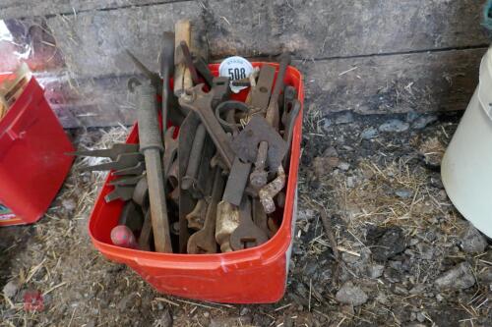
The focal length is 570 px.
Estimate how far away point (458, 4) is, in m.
0.86
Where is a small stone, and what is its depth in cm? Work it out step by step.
Position in the image: (457, 278)
Opposite edges: (436, 284), (472, 273)
Size in the image = sqrt((472 - 436)^2 + (284 - 273)^2) = 38 px
Real size: about 5.5 cm
Depth = focal length * real size / size in the image = 570 * 5.5 / 38 = 82.5 cm
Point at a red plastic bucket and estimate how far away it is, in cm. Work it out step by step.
Position in the image: (218, 267)
Opposite edges: (136, 271), (295, 216)
Size in the image = sqrt((295 - 136)^2 + (271 - 216)^2) = 168 px
Real size: about 21.6 cm
Depth = focal length * real size / size in the image = 570 * 21.6 / 168 = 73.3 cm
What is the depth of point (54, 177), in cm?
103.6
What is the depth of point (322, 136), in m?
1.03
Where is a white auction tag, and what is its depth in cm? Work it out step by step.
Position in the image: (235, 71)
Opposite edges: (231, 57), (241, 88)
Size in the image = sqrt((241 - 231)^2 + (88 - 57)^2) = 33 px
Real size: about 5.3 cm
Depth = focal length * real size / size in the image = 570 * 5.3 / 33 = 91.5 cm
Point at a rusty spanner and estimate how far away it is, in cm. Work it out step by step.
Position in the image: (209, 228)
Opposite edges: (200, 252), (219, 169)
Size in the image = sqrt((219 - 200)^2 + (252 - 169)^2) = 85 px
Real size: about 11.5 cm
Depth = focal length * real size / size in the image = 570 * 11.5 / 85 = 77.1 cm
